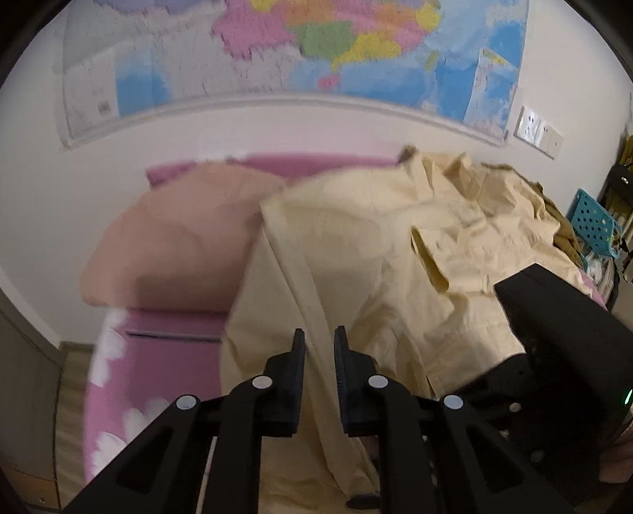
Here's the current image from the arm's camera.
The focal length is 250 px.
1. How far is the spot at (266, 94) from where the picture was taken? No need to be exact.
~327 mm.
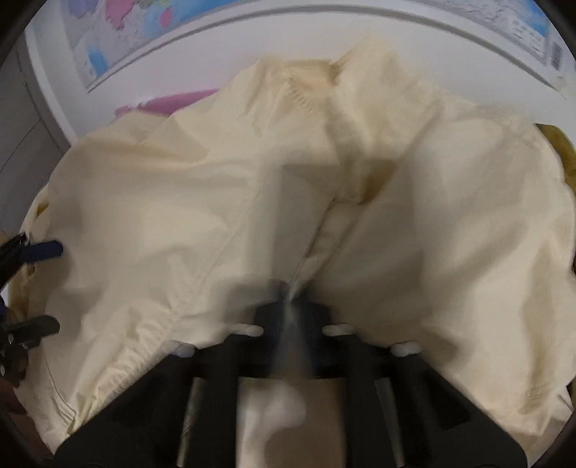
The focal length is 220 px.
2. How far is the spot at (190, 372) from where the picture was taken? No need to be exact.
~62 mm.
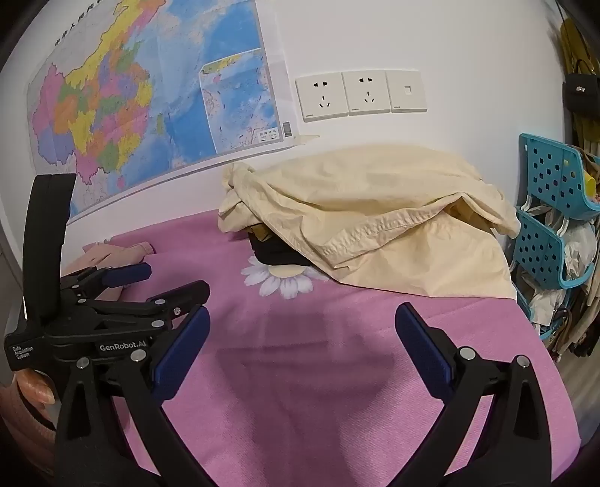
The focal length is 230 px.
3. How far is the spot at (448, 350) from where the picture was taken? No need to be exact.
~65 mm.
